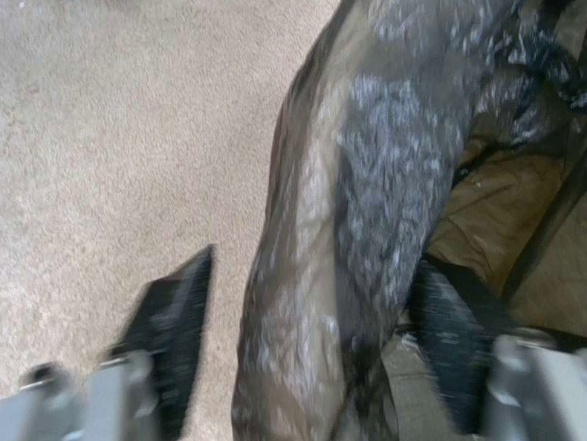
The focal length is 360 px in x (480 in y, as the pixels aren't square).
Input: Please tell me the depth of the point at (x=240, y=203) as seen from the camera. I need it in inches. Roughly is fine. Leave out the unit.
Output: 15
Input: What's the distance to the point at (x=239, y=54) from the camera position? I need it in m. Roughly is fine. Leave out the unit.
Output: 0.45
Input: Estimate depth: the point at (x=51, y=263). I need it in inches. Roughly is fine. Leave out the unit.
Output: 14
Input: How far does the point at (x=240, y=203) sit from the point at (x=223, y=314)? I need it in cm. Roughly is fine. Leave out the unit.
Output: 9
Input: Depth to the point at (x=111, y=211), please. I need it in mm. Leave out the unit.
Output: 367
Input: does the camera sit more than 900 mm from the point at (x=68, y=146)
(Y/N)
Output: N
